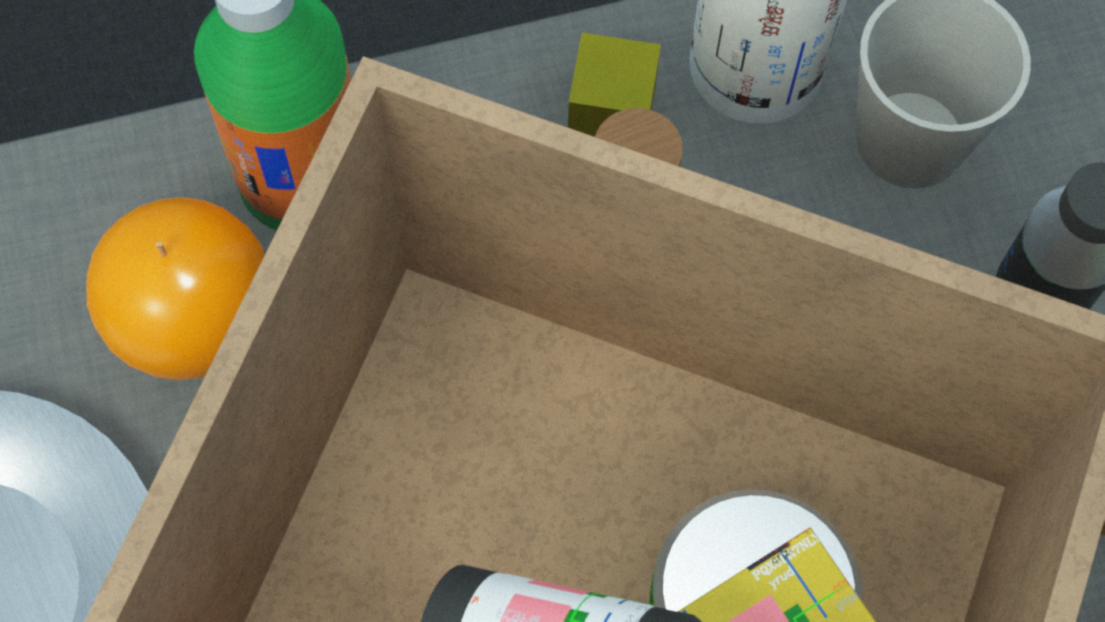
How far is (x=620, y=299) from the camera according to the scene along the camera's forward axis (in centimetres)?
74.9

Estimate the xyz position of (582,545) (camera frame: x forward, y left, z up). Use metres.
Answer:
(0.763, -0.013, -0.100)

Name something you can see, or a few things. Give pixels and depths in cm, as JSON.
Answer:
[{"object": "cup", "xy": [935, 84], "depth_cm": 83.7}]

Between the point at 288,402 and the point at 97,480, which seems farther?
the point at 97,480

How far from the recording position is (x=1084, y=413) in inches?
25.52

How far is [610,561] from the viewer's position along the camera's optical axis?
0.76 m

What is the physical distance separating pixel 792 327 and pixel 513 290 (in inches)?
5.38

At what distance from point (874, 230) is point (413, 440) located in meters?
0.23

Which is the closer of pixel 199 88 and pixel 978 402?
pixel 978 402

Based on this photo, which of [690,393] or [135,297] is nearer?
[135,297]

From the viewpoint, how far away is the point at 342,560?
0.76m

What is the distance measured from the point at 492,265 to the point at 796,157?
0.540ft

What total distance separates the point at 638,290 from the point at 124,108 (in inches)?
46.95

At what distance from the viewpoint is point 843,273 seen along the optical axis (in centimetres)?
64.9

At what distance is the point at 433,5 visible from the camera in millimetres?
1861

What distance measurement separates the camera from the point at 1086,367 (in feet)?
2.11

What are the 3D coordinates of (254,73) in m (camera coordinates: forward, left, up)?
(0.702, 0.117, 0.093)

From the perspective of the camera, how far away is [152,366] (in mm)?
750
